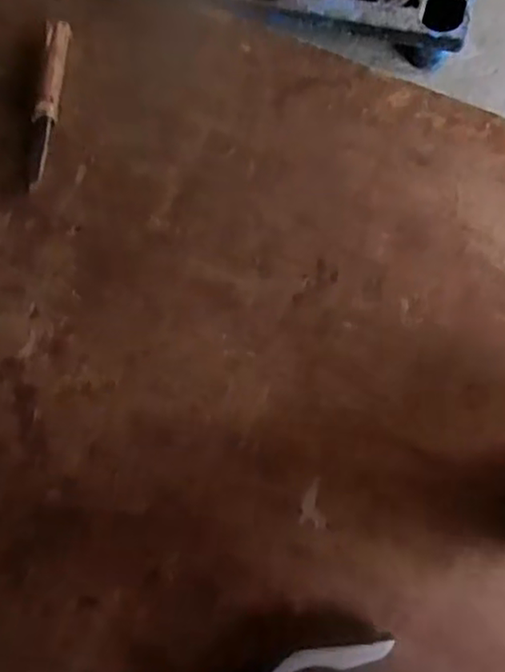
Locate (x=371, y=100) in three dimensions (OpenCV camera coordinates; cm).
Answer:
(11.5, -22.7, 59.0)

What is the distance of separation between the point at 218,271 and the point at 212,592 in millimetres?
261

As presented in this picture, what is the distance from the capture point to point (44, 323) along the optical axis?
0.540 m

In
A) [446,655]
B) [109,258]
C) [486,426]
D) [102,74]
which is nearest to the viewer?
[446,655]

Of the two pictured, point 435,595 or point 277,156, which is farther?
point 277,156

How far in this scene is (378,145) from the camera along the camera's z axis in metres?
0.576

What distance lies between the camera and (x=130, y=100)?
60.9cm

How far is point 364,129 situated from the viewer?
1.905 feet

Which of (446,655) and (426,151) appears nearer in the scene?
(446,655)

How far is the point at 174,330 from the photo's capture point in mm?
533

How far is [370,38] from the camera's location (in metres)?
1.433

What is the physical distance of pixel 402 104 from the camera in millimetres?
586

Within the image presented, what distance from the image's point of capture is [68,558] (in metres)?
0.478

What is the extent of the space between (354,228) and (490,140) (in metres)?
0.155

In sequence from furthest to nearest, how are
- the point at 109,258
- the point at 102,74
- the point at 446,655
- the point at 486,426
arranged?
the point at 102,74, the point at 109,258, the point at 486,426, the point at 446,655

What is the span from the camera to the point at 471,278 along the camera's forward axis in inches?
20.95

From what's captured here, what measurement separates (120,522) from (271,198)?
1.013 feet

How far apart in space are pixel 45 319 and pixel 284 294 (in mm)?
210

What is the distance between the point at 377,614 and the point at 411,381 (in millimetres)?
178

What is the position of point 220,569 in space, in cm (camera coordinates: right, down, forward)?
(-2.4, 17.7, 47.3)

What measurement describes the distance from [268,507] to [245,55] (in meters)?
0.434

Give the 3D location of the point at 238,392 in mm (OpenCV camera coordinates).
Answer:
(-11, 46, 512)

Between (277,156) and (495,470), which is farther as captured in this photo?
(277,156)
